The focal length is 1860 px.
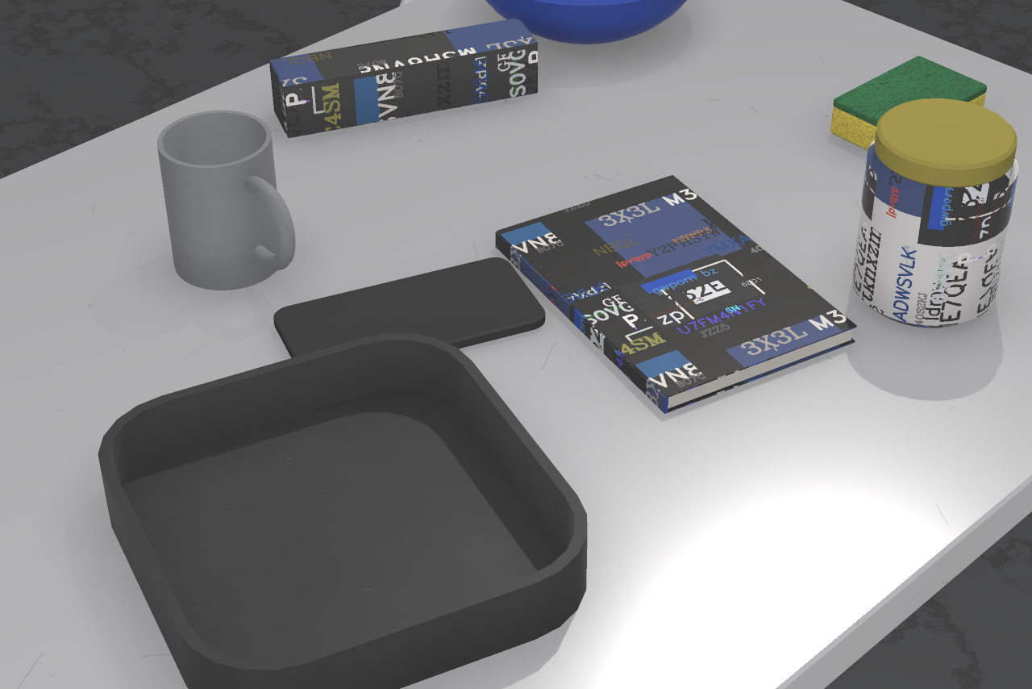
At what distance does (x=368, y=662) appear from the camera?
856mm

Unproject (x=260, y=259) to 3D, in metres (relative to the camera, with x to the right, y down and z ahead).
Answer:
(-0.155, -0.051, 1.126)

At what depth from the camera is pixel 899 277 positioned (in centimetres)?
108.3

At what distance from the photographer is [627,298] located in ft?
3.638

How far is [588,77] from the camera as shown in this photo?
1.352m

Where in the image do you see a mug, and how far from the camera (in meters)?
(223, 200), 1.102 meters

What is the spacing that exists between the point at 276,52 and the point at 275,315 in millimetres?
2150

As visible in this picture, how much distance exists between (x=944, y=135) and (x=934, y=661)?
43.31 inches

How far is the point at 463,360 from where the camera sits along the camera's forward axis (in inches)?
40.10

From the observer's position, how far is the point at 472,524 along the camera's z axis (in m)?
0.963

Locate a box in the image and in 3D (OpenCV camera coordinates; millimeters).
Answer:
[403, 77], at (-78, -185, 1289)

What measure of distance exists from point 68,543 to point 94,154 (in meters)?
0.393

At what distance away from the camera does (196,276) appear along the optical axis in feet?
3.733

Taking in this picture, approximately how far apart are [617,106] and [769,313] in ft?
0.920

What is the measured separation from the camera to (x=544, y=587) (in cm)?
88.4

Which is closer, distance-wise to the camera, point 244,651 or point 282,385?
point 244,651

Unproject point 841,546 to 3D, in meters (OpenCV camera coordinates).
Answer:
(0.166, 0.103, 0.952)

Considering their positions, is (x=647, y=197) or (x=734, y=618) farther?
(x=647, y=197)

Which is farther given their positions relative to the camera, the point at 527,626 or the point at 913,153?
the point at 913,153
